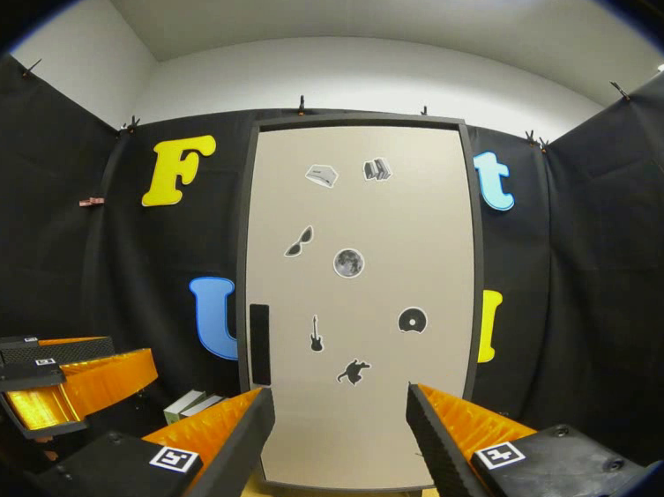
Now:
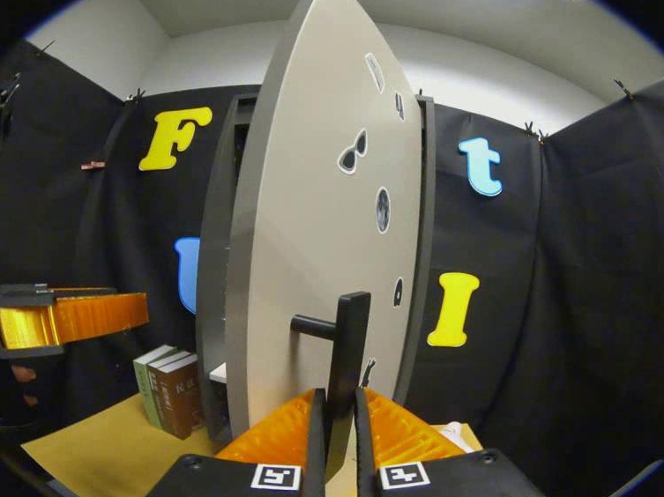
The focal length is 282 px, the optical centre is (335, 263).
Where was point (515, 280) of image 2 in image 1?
[534, 290]
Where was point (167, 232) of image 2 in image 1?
[180, 272]
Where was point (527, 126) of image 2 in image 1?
[528, 135]
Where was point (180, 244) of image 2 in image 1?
[195, 284]
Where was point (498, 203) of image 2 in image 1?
[511, 217]
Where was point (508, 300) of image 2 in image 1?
[530, 310]
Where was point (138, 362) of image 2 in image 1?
[168, 411]
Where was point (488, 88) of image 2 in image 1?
[486, 100]
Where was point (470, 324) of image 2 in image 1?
[497, 339]
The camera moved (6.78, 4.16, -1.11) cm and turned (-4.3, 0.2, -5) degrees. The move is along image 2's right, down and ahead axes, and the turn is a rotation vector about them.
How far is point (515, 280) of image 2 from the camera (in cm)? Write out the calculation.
Match in image 1: (534, 290)
Lens distortion: too large to triangulate
Depth ≈ 88.0 cm
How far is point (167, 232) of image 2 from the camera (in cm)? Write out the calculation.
Match in image 1: (180, 272)
Lens distortion: too large to triangulate
Depth ≈ 84.4 cm
